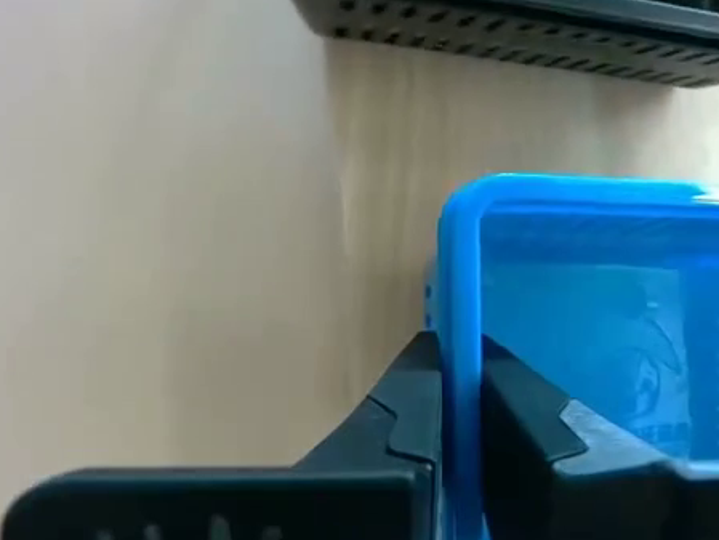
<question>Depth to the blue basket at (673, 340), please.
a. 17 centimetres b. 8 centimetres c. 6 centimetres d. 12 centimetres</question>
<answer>a</answer>
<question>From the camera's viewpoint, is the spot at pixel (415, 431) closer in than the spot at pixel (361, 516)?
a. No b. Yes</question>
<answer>a</answer>
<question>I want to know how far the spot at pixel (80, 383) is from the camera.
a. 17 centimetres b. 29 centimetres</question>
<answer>a</answer>
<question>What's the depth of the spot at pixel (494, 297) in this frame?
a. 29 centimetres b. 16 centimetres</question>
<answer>b</answer>
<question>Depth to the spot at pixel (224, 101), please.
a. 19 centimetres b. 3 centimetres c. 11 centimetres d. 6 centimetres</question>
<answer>a</answer>
